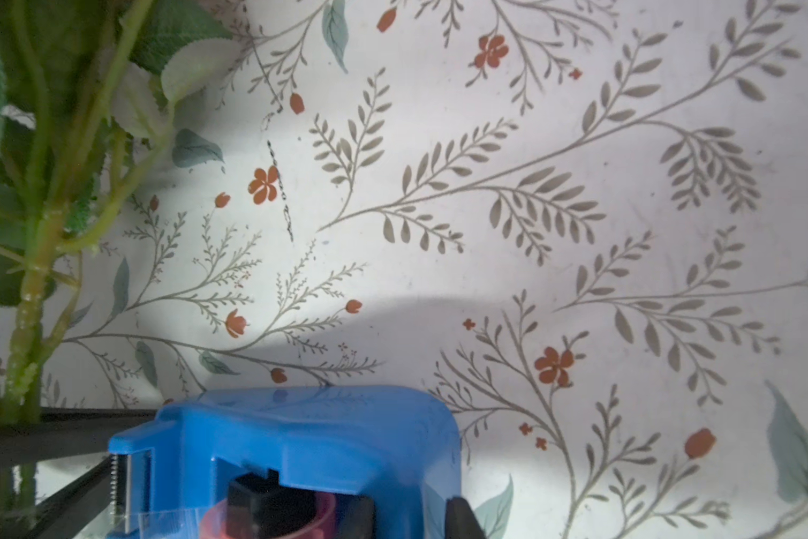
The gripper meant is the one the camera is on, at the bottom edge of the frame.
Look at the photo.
Prompt: What vertical jog, in the gripper frame, puts the fingertips in line with the blue dispenser located at 301,441, in centimetres?
Response: 1.6 up

Prompt: lateral offset of the blue dispenser located at 301,441 from the end effector's fingertips. (Unit: centimetres)
Response: 3.0 to the left

Prompt: How far must the end effector move forward until its tips are level with the blue dispenser located at 301,441, in centimetres? Number only.
Response: 1.0

